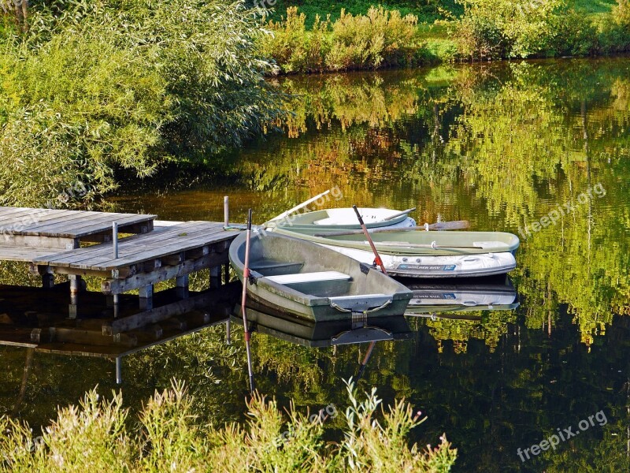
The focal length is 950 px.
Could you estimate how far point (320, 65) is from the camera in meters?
45.5

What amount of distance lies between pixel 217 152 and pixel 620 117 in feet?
45.6

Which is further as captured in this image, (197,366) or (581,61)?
(581,61)

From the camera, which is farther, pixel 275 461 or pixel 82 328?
pixel 82 328

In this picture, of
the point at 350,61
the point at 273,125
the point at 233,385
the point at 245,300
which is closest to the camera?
the point at 233,385

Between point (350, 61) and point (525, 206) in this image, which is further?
point (350, 61)

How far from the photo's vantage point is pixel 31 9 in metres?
21.8

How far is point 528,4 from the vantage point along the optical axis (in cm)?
4659

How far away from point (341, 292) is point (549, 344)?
288 centimetres

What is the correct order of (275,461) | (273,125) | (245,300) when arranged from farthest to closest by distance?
1. (273,125)
2. (245,300)
3. (275,461)

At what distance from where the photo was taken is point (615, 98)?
114ft

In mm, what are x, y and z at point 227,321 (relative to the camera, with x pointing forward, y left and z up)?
(12688, 1167, -1125)

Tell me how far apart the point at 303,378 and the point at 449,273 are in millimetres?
4013

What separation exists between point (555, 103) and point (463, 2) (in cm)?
1739

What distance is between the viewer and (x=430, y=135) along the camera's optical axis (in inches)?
1091

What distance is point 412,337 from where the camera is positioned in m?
11.8

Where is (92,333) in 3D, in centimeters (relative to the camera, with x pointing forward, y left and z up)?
(1207, 281, -122)

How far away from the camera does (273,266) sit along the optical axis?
13516 mm

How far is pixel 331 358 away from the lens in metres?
11.2

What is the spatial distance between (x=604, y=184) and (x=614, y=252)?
5641mm

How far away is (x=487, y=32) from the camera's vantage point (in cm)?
4941

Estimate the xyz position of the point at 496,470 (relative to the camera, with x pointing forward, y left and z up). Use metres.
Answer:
(8.43, -1.60, -2.06)

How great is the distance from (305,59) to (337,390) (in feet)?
118
